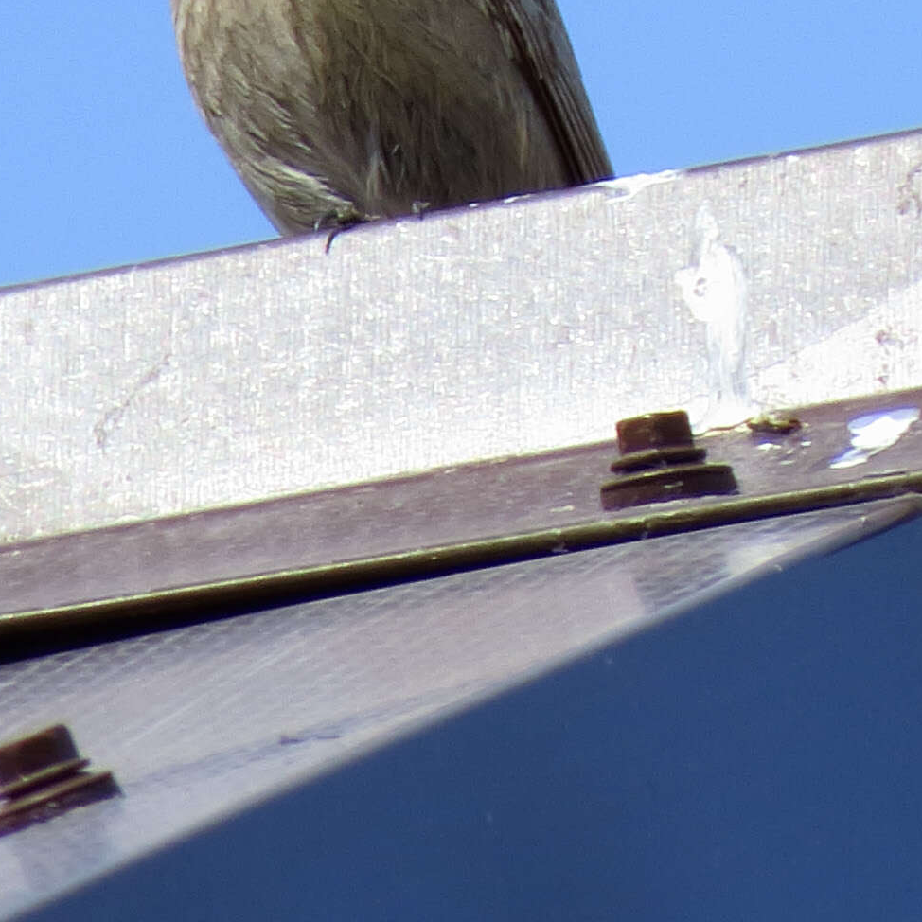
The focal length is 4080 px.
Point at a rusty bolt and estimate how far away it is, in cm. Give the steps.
Position in the image: (662, 465)
Opposite edges: (611, 465), (731, 470)
Size in the image = sqrt((731 - 611)^2 + (470 - 465)^2) = 120 px
Actual size ≈ 1.6 cm
Depth = focal length * actual size / size in the image = 4080 * 1.6 / 120 = 54.4 cm
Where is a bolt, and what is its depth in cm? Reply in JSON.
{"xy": [43, 779], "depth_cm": 48.6}
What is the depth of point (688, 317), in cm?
59.4
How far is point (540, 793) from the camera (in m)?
0.490
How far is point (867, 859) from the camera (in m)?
0.520
